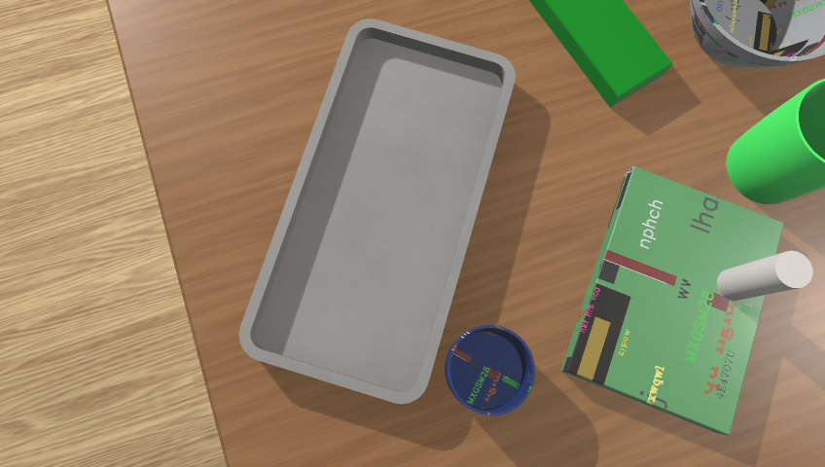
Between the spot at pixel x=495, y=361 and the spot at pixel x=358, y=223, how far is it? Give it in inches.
3.7
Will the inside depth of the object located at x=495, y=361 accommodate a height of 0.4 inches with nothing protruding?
yes
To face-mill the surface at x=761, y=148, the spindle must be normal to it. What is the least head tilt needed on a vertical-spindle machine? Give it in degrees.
89
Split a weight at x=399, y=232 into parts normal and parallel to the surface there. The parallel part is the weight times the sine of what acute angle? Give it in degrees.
0
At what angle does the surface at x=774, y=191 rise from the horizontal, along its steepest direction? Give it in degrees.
88
